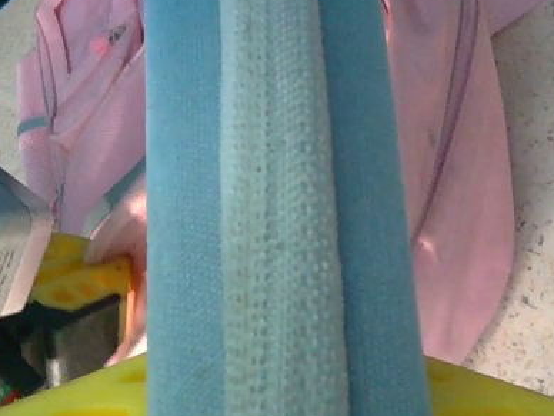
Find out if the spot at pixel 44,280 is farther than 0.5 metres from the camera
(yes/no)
no
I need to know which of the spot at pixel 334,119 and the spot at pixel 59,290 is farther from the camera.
the spot at pixel 59,290
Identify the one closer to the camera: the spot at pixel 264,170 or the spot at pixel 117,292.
the spot at pixel 264,170
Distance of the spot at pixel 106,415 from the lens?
0.071 metres
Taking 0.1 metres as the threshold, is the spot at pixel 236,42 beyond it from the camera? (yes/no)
no
